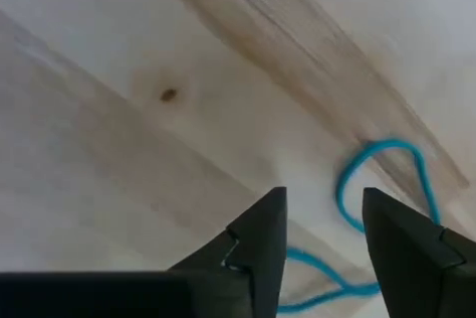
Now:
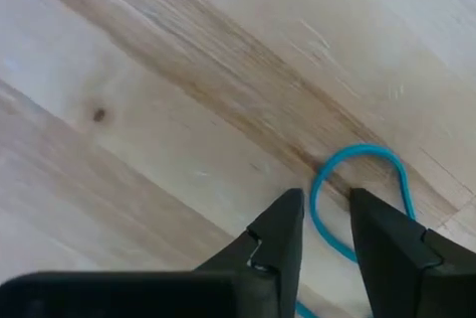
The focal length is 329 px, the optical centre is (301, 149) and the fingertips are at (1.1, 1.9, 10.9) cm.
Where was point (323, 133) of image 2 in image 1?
[382, 119]
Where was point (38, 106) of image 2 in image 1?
[101, 83]
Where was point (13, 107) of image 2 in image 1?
[70, 83]
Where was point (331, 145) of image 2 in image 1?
[386, 130]
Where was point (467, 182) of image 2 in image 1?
[475, 161]
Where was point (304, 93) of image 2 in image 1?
[374, 82]
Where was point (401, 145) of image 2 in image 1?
[440, 133]
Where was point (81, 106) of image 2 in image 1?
[151, 87]
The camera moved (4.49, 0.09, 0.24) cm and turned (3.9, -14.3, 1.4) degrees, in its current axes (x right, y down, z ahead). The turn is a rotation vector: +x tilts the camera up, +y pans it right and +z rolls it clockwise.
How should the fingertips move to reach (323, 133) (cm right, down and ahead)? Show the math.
Same point in image 1: (382, 119)
Lens distortion: small
Without the rotation = (382, 119) rotated by (-3.9, 14.3, -1.4) degrees = (476, 136)
Shift in x = 476 - 323 = 153 px
Pixels from centre = 476 - 301 = 175 px
Depth = (focal length * move right - pixels from centre * move ahead) / shift = (329 * 4.49 - 175 * 0.24) / 153 = (1477.21 - 42) / 153 = 1435.21 / 153 = 9.4 cm
Right of the camera = (x - centre x) * depth / focal length = (323 - 301) * 9.4 / 329 = 0.6 cm
Down from the camera = (y - centre y) * depth / focal length = (133 - 149) * 9.4 / 329 = -0.5 cm
Offset = (right, down, depth) - fingertips = (0.6, -0.5, 9.4) - (1.1, 1.9, 10.9) = (-0.5, -2.4, -1.5) cm
Between the fingers? no
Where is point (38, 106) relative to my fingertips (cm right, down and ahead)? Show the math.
Same point in image 1: (101, 83)
Lens distortion: small
Without the rotation = (101, 83) rotated by (-3.9, 14.3, -1.4) degrees = (201, 115)
Shift in x = 201 - 38 = 163 px
Pixels from centre = 201 - 301 = -100 px
Depth = (focal length * move right - pixels from centre * move ahead) / shift = (329 * 4.49 - (-100) * 0.24) / 163 = (1477.21 - (-24)) / 163 = 1501.21 / 163 = 9.2 cm
Right of the camera = (x - centre x) * depth / focal length = (38 - 301) * 9.2 / 329 = -7.4 cm
Down from the camera = (y - centre y) * depth / focal length = (106 - 149) * 9.2 / 329 = -1.2 cm
Offset = (right, down, depth) - fingertips = (-7.4, -1.2, 9.2) - (1.1, 1.9, 10.9) = (-8.5, -3.1, -1.7) cm
Between the fingers? no
